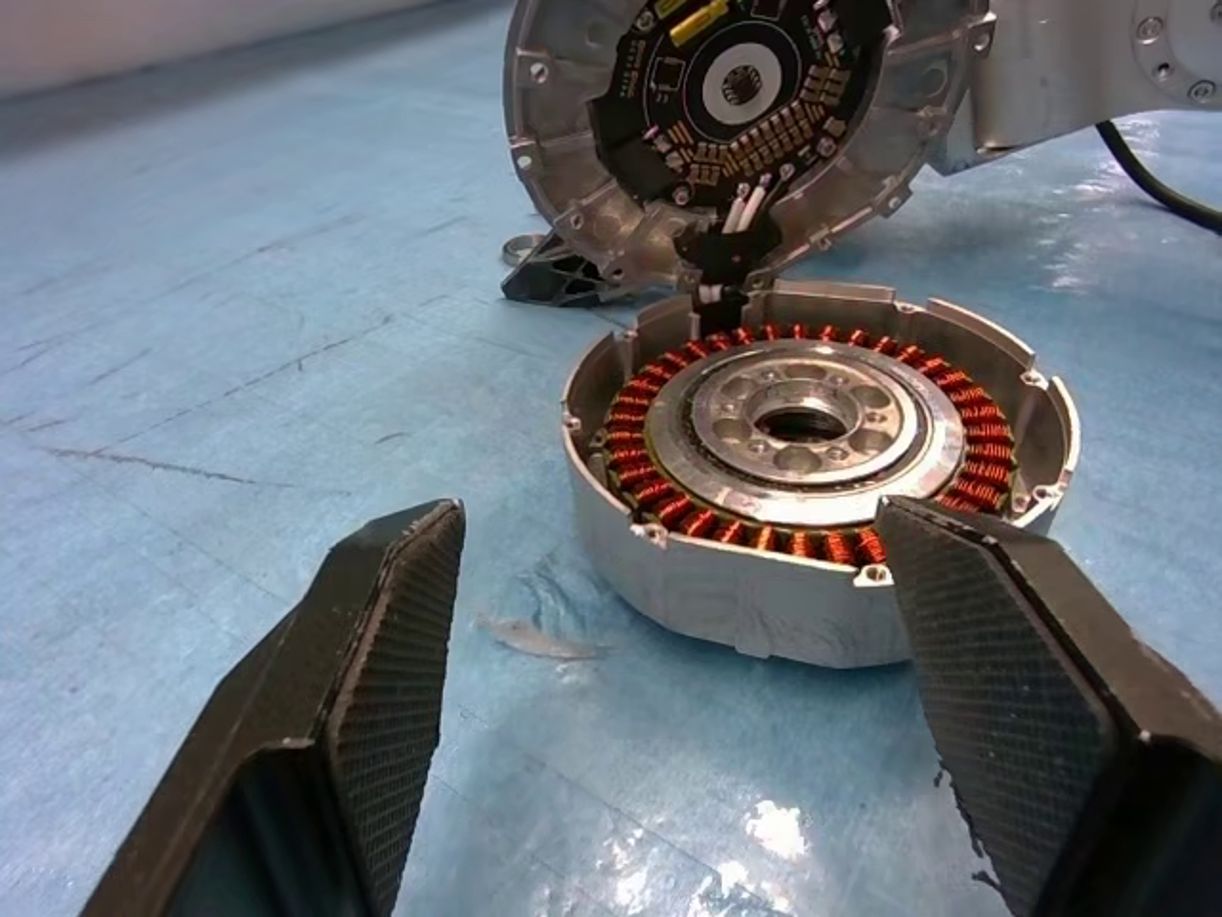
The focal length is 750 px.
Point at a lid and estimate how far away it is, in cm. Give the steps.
Location: (655, 113)
Edge pixels: (510, 143), (938, 143)
Apparent span = 938 − 510 = 428 px
Physical span ≈ 8.8 cm
Depth = focal length × physical span ÷ apparent span = 750 × 8.8 ÷ 428 = 15.4 cm
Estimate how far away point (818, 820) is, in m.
0.11
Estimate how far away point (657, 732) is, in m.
0.12
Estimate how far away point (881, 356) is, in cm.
16.1
